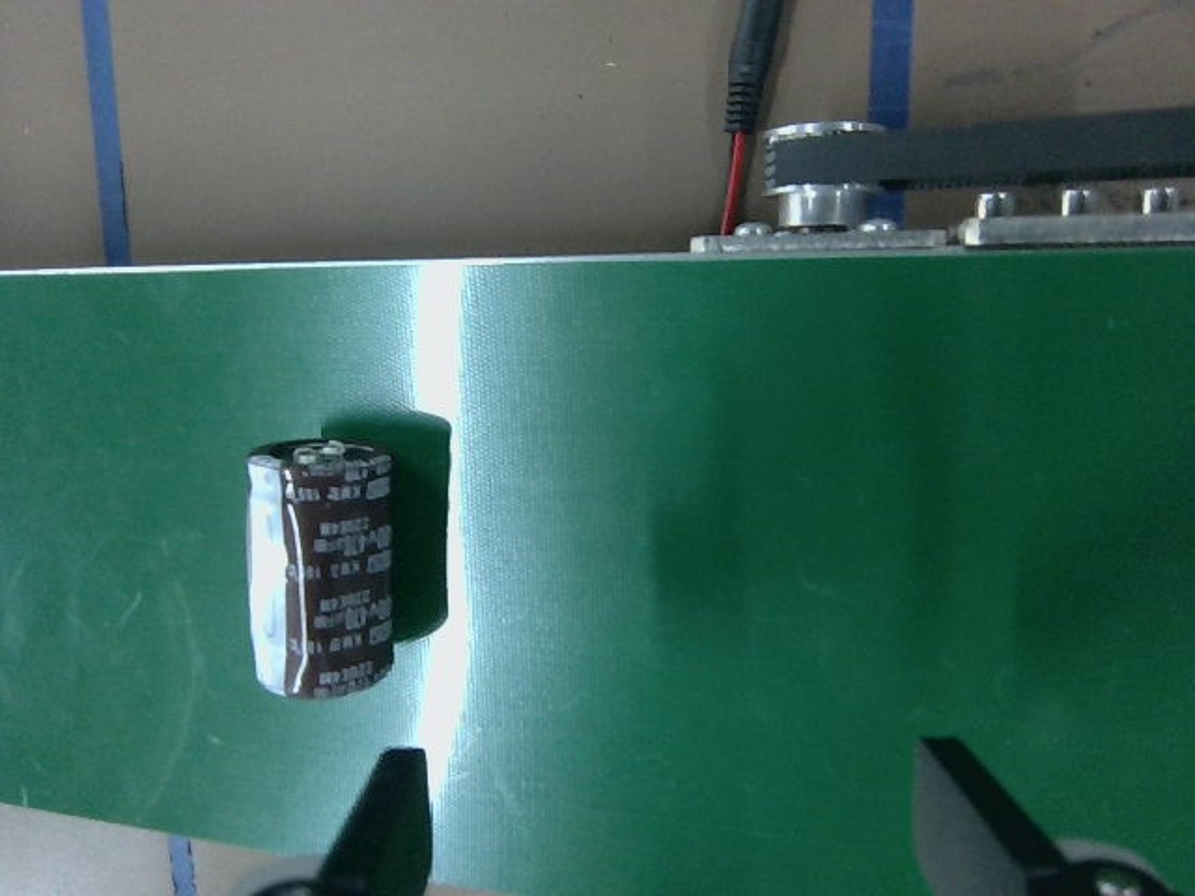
What would you say the width of the capacitor is, in millimeters? Number only.
Answer: 30
length the capacitor please
Measure in millimeters. Number only.
Answer: 57
